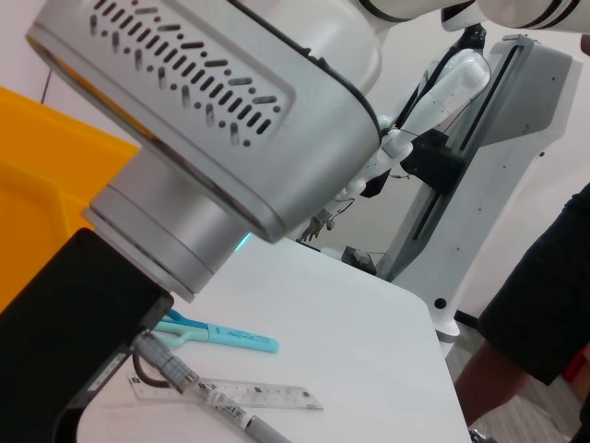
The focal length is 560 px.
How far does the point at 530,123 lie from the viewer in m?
1.877

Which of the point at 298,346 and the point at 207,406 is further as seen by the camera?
the point at 298,346

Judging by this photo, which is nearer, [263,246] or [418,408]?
[418,408]

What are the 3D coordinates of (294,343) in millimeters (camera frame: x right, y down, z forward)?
(5, 113, 529)

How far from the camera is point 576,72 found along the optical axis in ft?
5.946

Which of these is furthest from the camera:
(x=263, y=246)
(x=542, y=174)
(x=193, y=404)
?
(x=542, y=174)

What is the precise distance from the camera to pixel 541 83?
1847 mm

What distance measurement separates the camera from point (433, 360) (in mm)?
622

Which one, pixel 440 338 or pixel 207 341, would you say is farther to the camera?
pixel 440 338

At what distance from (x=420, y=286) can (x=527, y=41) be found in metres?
0.919

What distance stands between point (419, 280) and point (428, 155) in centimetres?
46.5

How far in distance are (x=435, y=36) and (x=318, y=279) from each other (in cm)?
205.2

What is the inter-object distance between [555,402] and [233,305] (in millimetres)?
2650

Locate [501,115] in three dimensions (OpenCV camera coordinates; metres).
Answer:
(0.712, -0.364, 1.904)

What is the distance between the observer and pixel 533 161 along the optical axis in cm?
189.8

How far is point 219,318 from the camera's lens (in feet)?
1.686

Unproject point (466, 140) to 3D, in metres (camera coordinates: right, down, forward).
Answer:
(0.629, -0.295, 2.001)

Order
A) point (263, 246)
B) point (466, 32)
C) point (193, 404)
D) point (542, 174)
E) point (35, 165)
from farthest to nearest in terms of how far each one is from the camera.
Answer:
point (542, 174) → point (466, 32) → point (263, 246) → point (35, 165) → point (193, 404)

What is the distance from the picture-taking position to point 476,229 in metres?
1.992

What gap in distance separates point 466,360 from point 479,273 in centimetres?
48.5

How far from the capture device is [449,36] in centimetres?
243.1

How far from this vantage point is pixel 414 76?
2510 mm

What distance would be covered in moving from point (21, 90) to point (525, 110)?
5.329 ft
